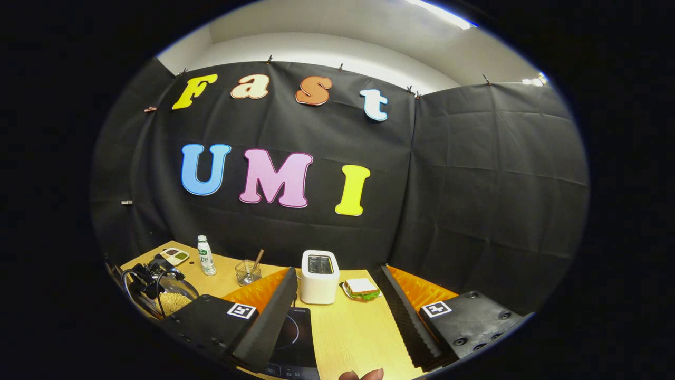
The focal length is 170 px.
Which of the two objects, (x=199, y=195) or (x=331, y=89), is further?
(x=331, y=89)

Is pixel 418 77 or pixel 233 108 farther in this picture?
pixel 418 77

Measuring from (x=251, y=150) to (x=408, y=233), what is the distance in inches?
42.15

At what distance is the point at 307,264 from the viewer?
1.767 feet

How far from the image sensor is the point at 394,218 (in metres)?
1.033

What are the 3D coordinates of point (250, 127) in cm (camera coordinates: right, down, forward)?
(-50.1, -42.6, 80.1)

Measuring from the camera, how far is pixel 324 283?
46.4 centimetres

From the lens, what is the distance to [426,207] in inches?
35.30

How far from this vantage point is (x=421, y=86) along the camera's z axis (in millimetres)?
1159

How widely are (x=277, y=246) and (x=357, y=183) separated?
2.004 ft

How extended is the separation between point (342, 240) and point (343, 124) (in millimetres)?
778

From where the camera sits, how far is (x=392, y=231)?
1.038 metres

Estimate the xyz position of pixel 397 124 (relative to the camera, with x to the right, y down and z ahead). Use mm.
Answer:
(403, -539, 1015)

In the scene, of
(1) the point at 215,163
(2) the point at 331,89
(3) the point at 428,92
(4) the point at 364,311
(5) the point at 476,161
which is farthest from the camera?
(3) the point at 428,92

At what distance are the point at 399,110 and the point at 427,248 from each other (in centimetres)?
105.3

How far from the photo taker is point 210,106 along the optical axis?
0.667m

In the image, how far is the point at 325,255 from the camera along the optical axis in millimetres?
634
